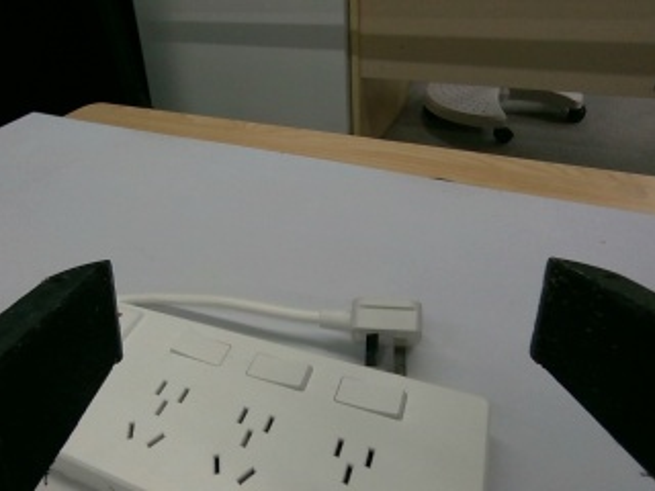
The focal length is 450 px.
Does the plug seen at [385, 320] fall at a range of less than 46 cm from the camera? Reply YES or NO. Answer: YES
Checking: how far is the power strip seen at [281, 420] from my camera right now? Round it. Answer: The depth is 19 cm.
Compute the depth of pixel [267, 383] in camera coordinates. Round it. Answer: 20 cm from the camera.
